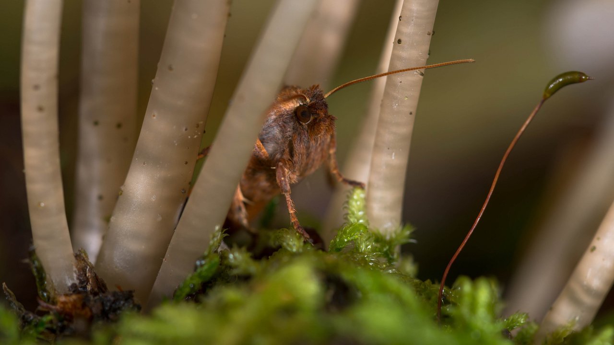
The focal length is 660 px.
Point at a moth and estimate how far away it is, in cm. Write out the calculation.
Position in the image: (293, 150)
Edges: (226, 223), (466, 59)
Span in pixels = sqrt((466 - 226)**2 + (223 - 59)**2) = 291 px
Physical span ~ 1.9 cm
Depth = focal length * physical span / span in pixels = 660 * 1.9 / 291 = 4.3 cm
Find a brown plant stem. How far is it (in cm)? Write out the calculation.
Position in the image: (483, 205)
Edges: (437, 318), (542, 98)
Span in pixels = sqrt((542 - 437)**2 + (318 - 98)**2) = 244 px
Physical span ~ 1.3 cm
Depth = focal length * physical span / span in pixels = 660 * 1.3 / 244 = 3.5 cm
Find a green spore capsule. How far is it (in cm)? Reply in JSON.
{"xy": [564, 82], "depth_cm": 3.4}
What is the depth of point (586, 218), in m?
0.052
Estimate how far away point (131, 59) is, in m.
0.043
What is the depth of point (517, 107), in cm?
5.9
